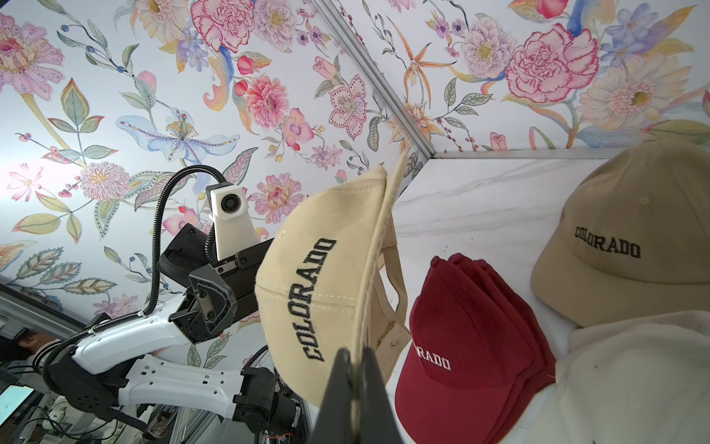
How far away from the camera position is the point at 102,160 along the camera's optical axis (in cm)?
62.7

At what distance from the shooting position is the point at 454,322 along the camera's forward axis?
0.338 meters

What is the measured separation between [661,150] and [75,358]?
0.791m

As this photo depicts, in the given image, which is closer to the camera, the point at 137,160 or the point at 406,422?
the point at 406,422

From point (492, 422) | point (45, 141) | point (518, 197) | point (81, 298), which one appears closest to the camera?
point (492, 422)

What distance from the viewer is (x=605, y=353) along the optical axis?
241mm

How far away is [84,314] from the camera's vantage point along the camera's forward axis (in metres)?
0.671

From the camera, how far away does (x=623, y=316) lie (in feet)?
1.025

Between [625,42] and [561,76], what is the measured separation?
9.0 centimetres

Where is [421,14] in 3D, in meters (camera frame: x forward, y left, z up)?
(0.554, -0.144, 0.417)

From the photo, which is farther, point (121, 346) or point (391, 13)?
point (391, 13)

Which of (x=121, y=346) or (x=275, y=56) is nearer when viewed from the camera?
(x=121, y=346)

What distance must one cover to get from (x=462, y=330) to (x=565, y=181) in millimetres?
350

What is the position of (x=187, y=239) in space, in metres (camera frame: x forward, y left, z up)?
(0.343, 0.221, -0.020)

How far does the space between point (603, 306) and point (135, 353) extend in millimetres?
644

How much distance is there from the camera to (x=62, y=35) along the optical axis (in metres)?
0.557

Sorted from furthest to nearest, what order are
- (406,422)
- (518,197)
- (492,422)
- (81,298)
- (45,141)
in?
(81,298)
(45,141)
(518,197)
(406,422)
(492,422)

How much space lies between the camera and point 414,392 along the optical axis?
0.392 metres

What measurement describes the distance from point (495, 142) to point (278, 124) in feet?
1.971

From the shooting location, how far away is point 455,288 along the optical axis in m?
0.343

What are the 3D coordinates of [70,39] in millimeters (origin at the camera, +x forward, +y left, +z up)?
(563, 631, 376)

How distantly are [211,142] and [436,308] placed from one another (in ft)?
2.256

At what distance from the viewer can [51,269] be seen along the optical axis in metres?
0.627
